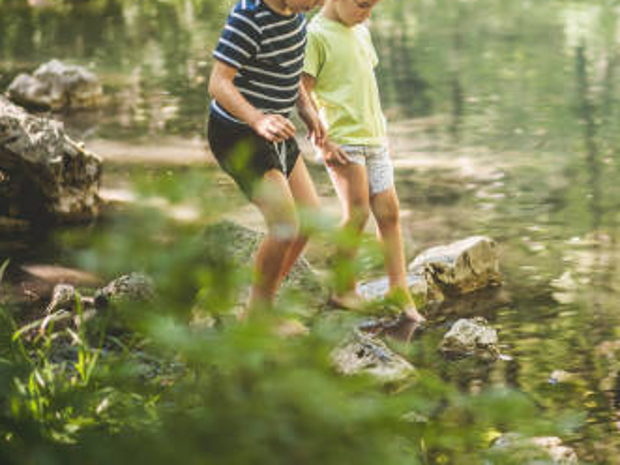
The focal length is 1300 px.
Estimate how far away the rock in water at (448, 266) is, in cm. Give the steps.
Opposite edges: (409, 277), (497, 254)
Real size ≈ 37.1 cm
Size in the image = √((497 − 409)² + (277 − 254)²) = 91 px
Distance = focal length × real size / size in the image = 1300 × 37.1 / 91 = 530.0 cm
